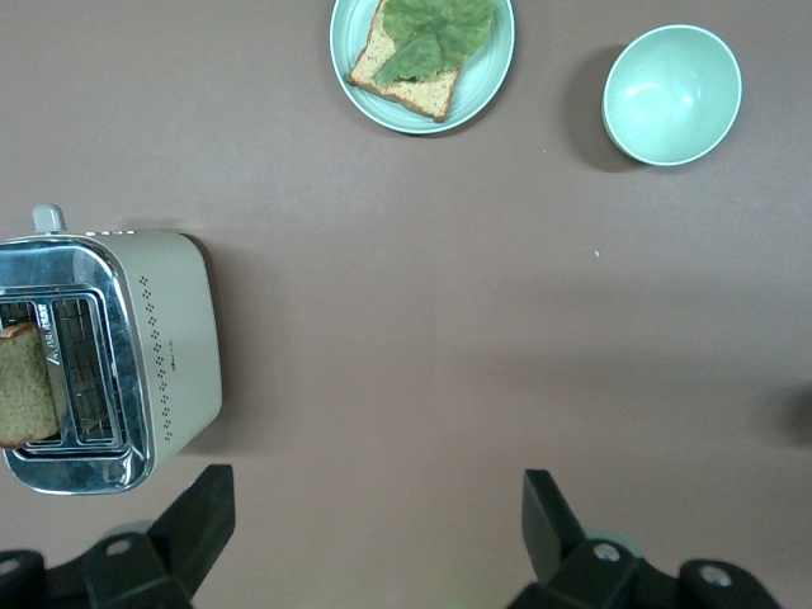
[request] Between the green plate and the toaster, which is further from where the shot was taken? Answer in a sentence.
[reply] The green plate is farther.
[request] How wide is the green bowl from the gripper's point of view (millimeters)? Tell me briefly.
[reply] Around 138 mm across.
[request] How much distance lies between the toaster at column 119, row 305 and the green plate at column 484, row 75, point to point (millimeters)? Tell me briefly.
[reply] Somewhere around 438 mm.
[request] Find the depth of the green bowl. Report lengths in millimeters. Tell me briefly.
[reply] Roughly 533 mm.
